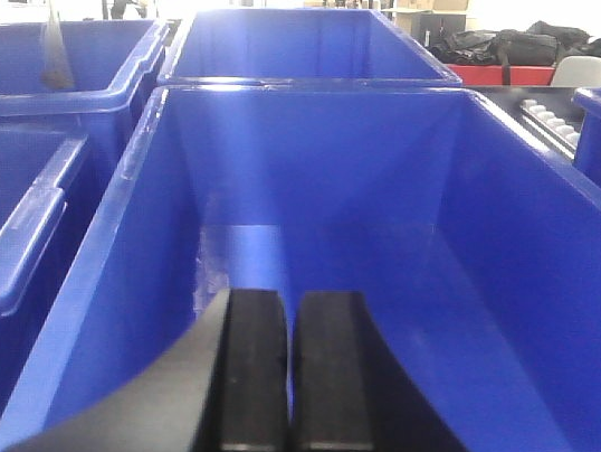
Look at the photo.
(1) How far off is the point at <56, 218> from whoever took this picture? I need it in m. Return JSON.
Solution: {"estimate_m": 0.351}
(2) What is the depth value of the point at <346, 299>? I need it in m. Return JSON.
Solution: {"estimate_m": 0.113}
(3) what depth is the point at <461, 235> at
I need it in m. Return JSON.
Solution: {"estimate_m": 0.595}
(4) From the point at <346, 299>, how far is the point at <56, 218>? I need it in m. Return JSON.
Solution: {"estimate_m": 0.292}
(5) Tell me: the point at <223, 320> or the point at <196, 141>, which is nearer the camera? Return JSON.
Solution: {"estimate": "point at <223, 320>"}
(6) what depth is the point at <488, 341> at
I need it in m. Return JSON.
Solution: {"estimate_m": 0.504}
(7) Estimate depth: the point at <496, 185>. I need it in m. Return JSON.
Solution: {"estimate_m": 0.525}
